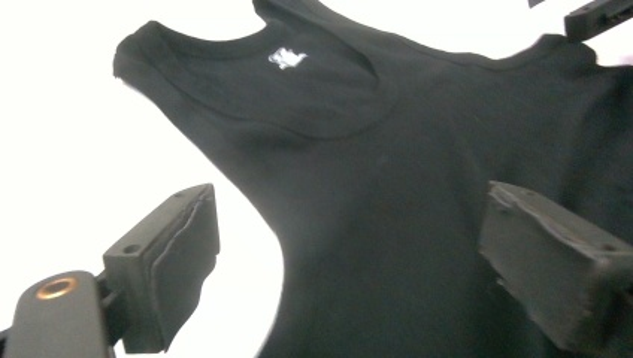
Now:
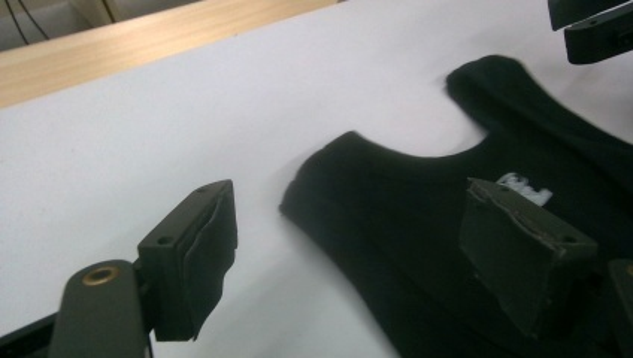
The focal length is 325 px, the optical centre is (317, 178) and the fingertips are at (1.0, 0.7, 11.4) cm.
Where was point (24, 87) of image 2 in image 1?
out of view
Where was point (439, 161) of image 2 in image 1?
[229, 42]
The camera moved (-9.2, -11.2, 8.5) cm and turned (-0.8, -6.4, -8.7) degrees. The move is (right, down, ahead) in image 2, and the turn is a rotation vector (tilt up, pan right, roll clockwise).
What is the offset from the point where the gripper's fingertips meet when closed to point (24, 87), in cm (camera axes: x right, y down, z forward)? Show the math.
Match in image 1: out of view, so can't triangulate
Depth ≈ 22.9 cm
Right of the camera ≈ -20.8 cm
Down from the camera ≈ -6.5 cm
Offset = (right, down, depth) - fingertips = (-20.8, -6.5, 22.9) - (1.0, 0.7, 11.4) = (-21.8, -7.2, 11.5) cm
Would the fingertips close on that exact spot? no
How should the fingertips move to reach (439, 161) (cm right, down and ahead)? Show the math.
Match in image 1: (229, 42)
Lens distortion: small
Corrected for the turn = (229, 42) rotated by (0.8, 6.4, 8.7) degrees = (288, 31)
Disparity in x = 288 - 439 = -151 px
Pixels from centre = 288 - 317 = -29 px
Depth = (focal length * move right - pixels from centre * move ahead) / disparity = (325 * (-9.2) - (-29) * 8.5) / (-151) = (-2990 - (-246.5)) / (-151) = -2743.5 / (-151) = 18.2 cm
Right of the camera = (x - centre x) * depth / focal length = (439 - 317) * 18.2 / 325 = 6.8 cm
Down from the camera = (y - centre y) * depth / focal length = (161 - 178) * 18.2 / 325 = -1.0 cm
Offset = (right, down, depth) - fingertips = (6.8, -1.0, 18.2) - (1.0, 0.7, 11.4) = (5.8, -1.7, 6.8) cm
Would the fingertips close on that exact spot? no
